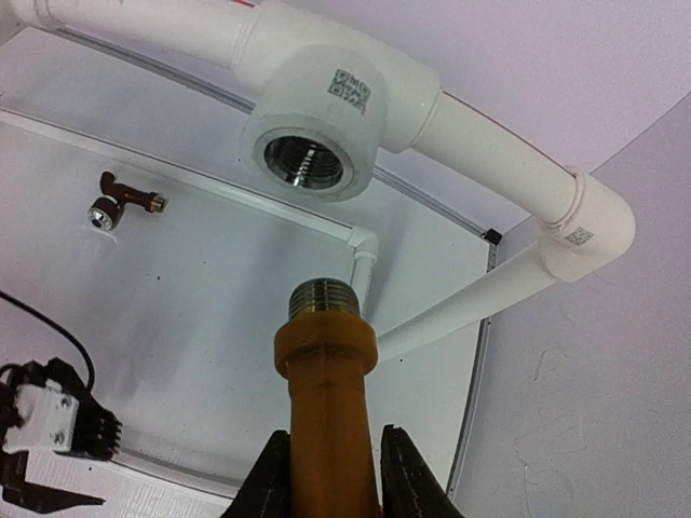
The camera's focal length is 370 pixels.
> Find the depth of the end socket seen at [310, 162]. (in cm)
10.5cm
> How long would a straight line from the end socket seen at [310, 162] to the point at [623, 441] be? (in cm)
41.5cm
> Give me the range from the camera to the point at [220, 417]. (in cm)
39.4cm
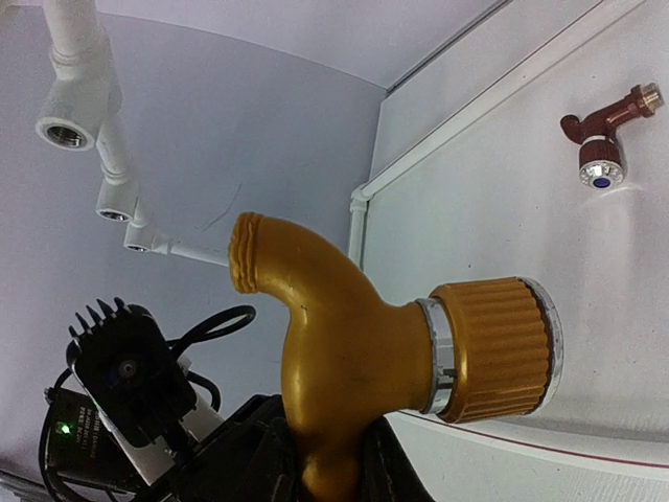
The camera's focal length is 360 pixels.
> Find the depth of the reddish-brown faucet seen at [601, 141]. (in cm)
22.3cm
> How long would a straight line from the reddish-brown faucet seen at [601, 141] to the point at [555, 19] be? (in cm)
21.0cm
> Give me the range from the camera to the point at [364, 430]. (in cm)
8.3cm
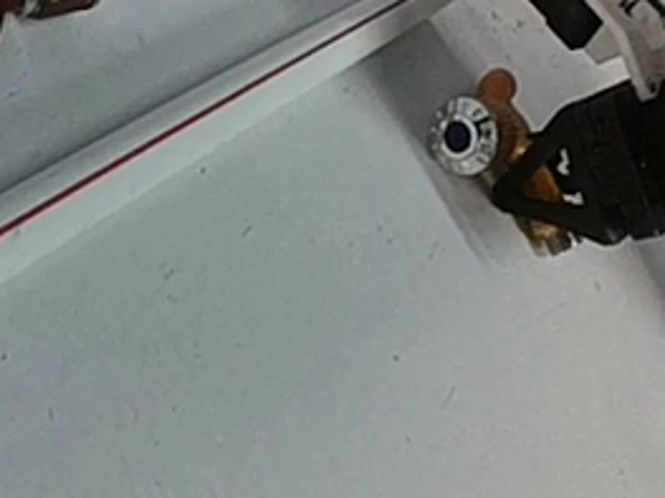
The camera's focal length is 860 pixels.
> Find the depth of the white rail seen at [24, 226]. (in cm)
27.2cm
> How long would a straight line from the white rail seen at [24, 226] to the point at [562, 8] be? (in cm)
26.4cm
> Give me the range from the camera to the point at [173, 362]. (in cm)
30.1cm
